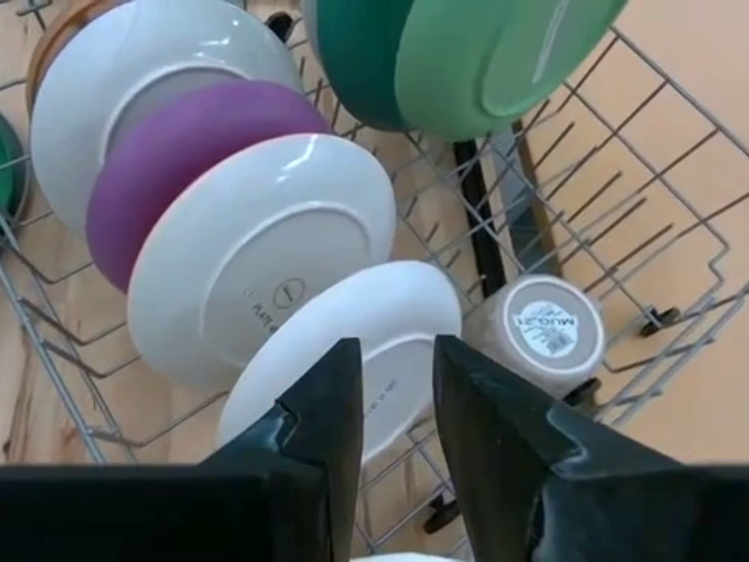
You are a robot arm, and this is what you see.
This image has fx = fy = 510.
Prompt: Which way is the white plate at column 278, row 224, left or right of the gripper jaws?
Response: The answer is left.

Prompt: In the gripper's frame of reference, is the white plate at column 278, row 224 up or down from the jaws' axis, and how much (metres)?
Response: Go 0.021 m down.

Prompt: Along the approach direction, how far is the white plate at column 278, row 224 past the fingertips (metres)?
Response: Approximately 0.202 m.

